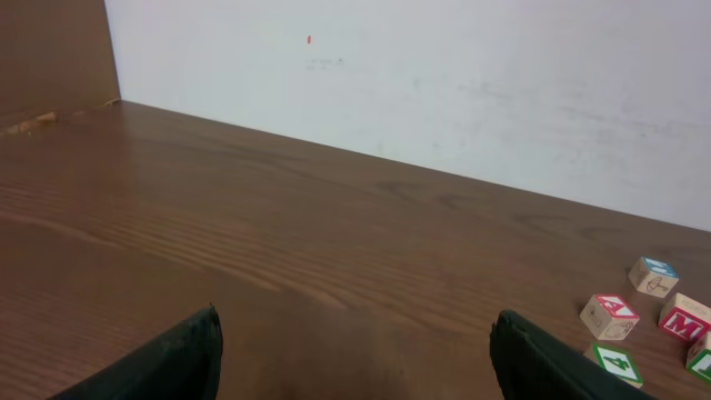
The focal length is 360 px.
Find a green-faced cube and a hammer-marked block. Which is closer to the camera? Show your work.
Green-faced cube: pixel (613, 359), depth ≈ 27.9 cm
Hammer-marked block: pixel (608, 317), depth ≈ 32.4 cm
Compare the depths: 27.9 < 32.4
Closer to the camera: green-faced cube
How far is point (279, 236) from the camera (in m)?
0.394
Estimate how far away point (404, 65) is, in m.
0.542
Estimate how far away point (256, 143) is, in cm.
58.5
